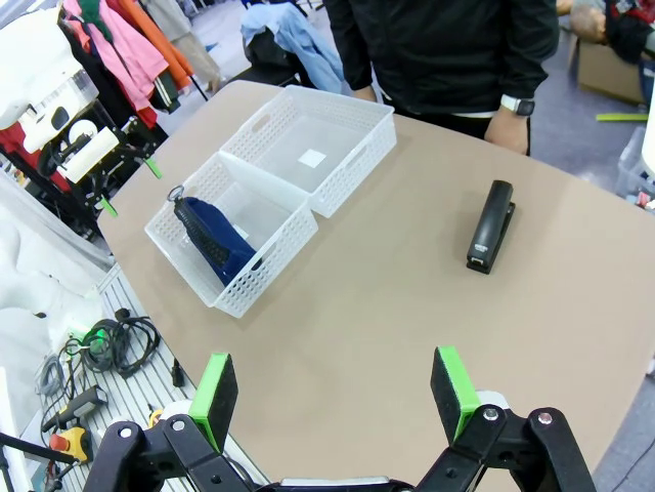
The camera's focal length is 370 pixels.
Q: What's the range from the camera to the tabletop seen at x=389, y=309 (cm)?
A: 48.0 centimetres
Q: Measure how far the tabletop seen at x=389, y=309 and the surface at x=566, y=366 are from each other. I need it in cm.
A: 23.9 centimetres
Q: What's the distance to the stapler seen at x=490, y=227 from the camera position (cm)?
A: 43.5 centimetres
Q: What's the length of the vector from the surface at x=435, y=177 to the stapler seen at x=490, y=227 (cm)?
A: 16.0 centimetres
